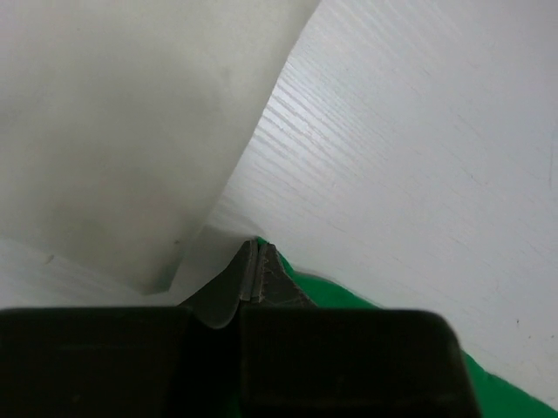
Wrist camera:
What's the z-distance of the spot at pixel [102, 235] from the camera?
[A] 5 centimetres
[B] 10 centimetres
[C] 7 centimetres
[B]

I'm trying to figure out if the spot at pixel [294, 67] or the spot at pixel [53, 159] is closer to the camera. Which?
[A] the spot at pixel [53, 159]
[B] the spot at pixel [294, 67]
[A]

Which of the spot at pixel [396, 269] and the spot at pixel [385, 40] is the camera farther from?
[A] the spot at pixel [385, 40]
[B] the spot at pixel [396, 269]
[B]

